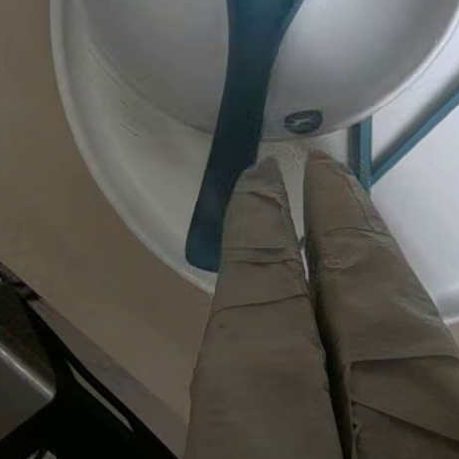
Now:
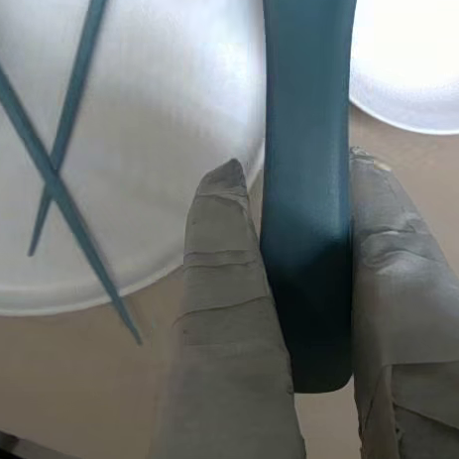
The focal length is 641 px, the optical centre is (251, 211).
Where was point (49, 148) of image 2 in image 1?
[368, 160]
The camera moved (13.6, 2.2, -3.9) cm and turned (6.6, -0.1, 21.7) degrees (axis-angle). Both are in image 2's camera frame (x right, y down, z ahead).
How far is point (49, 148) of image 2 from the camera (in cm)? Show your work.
In image 1: (368, 160)
Lens distortion: small
With the camera's turn undone = (368, 160) rotated by (-6.6, 0.1, -21.7) degrees = (355, 193)
Parallax in x = 355 - 49 = 306 px
Pixels from centre = 355 - 251 = 104 px
Depth = (focal length · move right - pixels from centre · move ahead) / parallax = (641 · 13.6 - 104 · (-3.9)) / 306 = (8717.6 - (-405.6)) / 306 = 9123.2 / 306 = 29.8 cm
